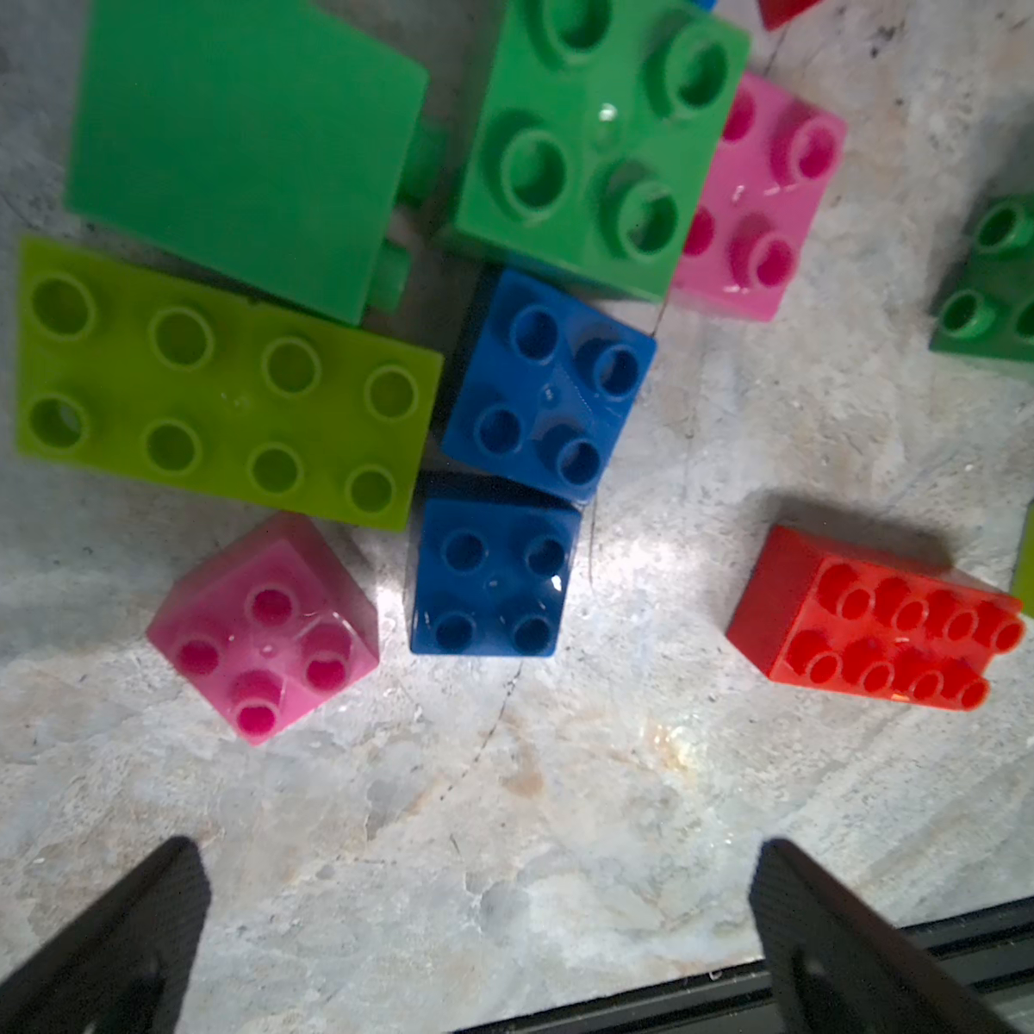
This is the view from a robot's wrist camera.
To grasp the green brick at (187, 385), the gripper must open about 0.03 m.
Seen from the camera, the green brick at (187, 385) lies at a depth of 0.09 m.
